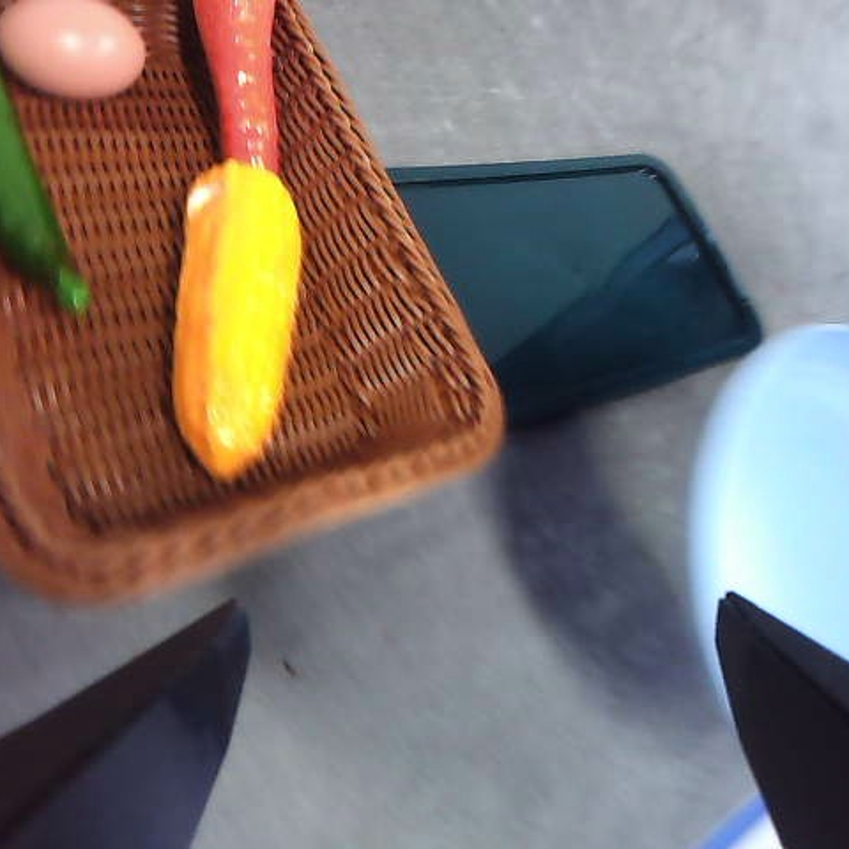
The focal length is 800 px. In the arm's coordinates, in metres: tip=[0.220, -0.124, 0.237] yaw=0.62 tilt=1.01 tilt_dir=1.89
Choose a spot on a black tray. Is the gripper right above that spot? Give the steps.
Black tray: pixel (589, 266)
Where the gripper would land: (232, 814)
Offset right in the image ≈ 0.165 m
Offset up in the image ≈ 0.319 m
Image right, in the arm's axes = (cos(yaw), sin(yaw)) = (cos(0.62), sin(0.62)) = (0.814, 0.581)
Image up, in the arm's axes = (-sin(yaw), cos(yaw)) = (-0.581, 0.814)
Move = offset right × image right + offset up × image up = 0.165 × (0.814, 0.581) + 0.319 × (-0.581, 0.814) = (-0.051, 0.356) m
Goal = tip + move = (0.220, -0.124) + (-0.051, 0.356) = (0.169, 0.232) m
Distance to move = √((-0.051)² + 0.356²) = 0.360 m
Lined up (within 0.02 m)? 0.360 ≥ 0.02, so no
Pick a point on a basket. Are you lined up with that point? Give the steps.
Basket: pixel (30, 476)
Where the gripper would land: (232, 814)
Offset right in the image ≈ -0.090 m
Offset up in the image ≈ 0.093 m
Image right, in the arm's axes = (cos(yaw), sin(yaw)) = (cos(0.62), sin(0.62)) = (0.814, 0.581)
Image up, in the arm's axes = (-sin(yaw), cos(yaw)) = (-0.581, 0.814)
Move = offset right × image right + offset up × image up = -0.090 × (0.814, 0.581) + 0.093 × (-0.581, 0.814) = (-0.127, 0.023) m
Goal = tip + move = (0.220, -0.124) + (-0.127, 0.023) = (0.093, -0.101) m
Distance to move = √((-0.127)² + 0.023²) = 0.129 m
Lined up (within 0.02 m)? 0.129 ≥ 0.02, so no
